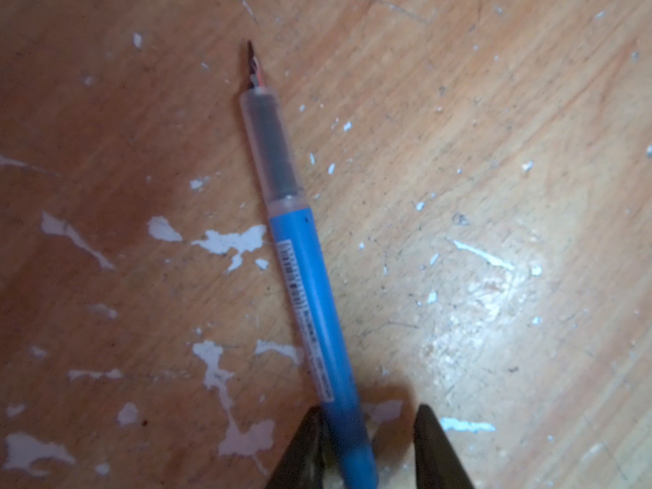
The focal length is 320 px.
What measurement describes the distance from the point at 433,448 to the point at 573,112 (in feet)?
0.330

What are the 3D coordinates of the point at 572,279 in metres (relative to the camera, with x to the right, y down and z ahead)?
(0.080, 0.011, 0.093)

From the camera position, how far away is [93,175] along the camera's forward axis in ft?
0.324

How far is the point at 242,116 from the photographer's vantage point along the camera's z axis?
0.096m

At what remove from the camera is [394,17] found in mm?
92

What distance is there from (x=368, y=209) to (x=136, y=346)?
0.077 meters

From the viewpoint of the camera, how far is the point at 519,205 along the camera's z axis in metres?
0.093

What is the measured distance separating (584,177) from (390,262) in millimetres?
68

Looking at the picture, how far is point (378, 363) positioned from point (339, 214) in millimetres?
45

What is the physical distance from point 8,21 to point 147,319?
0.083m

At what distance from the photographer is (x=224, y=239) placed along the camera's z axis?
9.8 cm

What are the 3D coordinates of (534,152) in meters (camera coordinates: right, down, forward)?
(0.066, -0.027, 0.092)

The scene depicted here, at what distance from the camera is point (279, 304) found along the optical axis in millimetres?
98

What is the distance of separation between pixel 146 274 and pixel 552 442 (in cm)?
13.6

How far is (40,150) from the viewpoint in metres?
0.099

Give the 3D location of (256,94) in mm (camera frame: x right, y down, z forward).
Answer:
(-18, -39, 91)

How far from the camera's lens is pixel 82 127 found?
0.098 m

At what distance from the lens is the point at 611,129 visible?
9.0 centimetres
